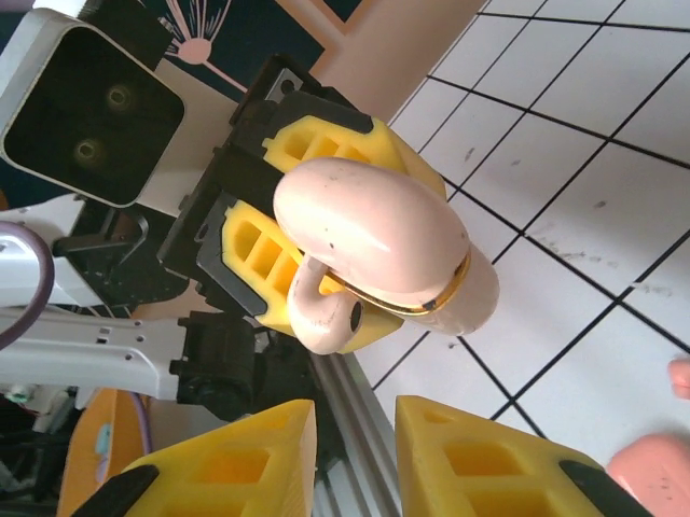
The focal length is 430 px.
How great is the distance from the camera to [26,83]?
0.116 m

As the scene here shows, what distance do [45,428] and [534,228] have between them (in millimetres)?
1428

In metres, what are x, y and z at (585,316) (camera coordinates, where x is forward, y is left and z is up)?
(0.296, -0.169, -0.037)

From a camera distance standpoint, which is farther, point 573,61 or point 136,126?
point 573,61

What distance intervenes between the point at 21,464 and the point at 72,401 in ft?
6.241

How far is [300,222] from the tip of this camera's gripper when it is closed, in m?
0.045

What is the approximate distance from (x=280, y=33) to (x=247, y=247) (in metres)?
0.532

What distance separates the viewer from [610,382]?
0.268 meters

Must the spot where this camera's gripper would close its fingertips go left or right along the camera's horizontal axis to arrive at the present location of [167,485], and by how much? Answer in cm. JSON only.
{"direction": "left", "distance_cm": 2.7}

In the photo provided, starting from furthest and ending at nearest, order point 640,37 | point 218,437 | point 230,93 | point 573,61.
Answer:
point 230,93 → point 573,61 → point 640,37 → point 218,437

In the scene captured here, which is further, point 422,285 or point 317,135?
point 317,135

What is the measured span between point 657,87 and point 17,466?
3.290m

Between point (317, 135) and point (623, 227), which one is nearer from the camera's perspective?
point (317, 135)

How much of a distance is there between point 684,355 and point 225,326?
35.0cm

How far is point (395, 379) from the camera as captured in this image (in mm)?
395

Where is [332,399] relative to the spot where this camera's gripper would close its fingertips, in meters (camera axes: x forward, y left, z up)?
(0.348, 0.015, -0.107)

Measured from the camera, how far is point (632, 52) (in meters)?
0.363

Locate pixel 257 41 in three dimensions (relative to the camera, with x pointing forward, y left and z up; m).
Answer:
(0.568, 0.117, 0.298)

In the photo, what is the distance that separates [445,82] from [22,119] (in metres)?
0.520

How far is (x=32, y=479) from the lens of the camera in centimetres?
242.0

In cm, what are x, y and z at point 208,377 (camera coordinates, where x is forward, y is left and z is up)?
(37.3, 11.9, -10.1)

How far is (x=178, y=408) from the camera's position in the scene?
62.7 centimetres

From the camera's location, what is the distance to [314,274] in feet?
0.339

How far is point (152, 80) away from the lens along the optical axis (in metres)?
0.138

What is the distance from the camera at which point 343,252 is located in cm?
8.7

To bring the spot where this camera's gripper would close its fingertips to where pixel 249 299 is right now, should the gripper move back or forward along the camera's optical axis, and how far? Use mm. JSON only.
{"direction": "forward", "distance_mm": 38}

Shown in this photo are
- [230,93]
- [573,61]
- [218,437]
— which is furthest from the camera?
[230,93]
